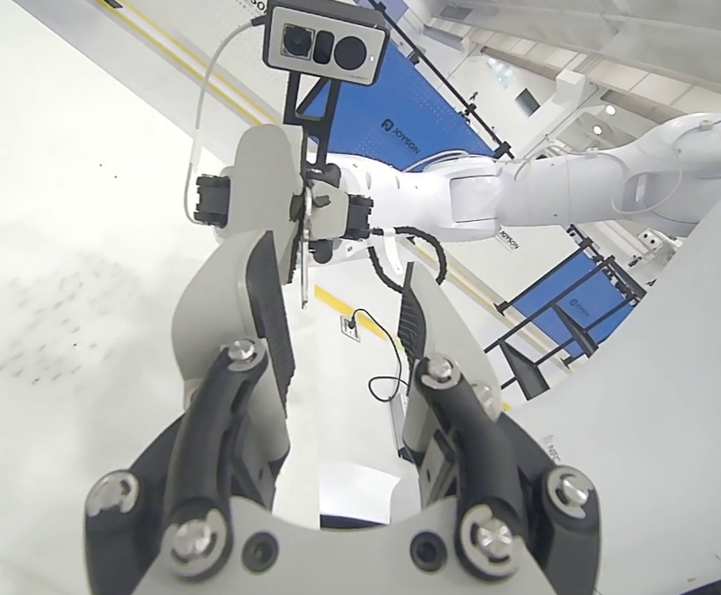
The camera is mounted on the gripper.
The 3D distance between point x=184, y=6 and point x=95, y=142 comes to 2.77 meters.
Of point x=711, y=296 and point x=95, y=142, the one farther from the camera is point x=95, y=142.
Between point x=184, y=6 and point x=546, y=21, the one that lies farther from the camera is point x=546, y=21.
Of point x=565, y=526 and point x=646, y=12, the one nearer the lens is point x=565, y=526.
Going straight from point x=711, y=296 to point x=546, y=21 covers 7.09 meters.
